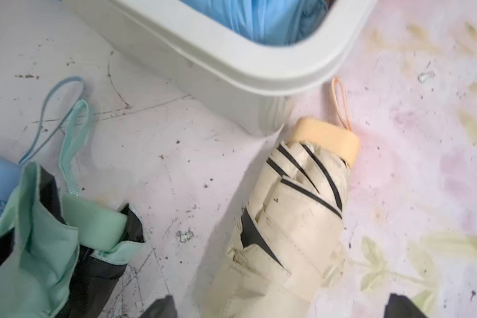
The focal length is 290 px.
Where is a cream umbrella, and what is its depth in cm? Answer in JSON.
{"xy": [289, 230], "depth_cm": 18.3}
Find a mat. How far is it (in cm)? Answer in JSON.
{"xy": [430, 178], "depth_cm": 24.6}
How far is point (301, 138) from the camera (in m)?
0.219
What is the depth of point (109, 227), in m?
0.187
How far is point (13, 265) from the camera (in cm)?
12.6
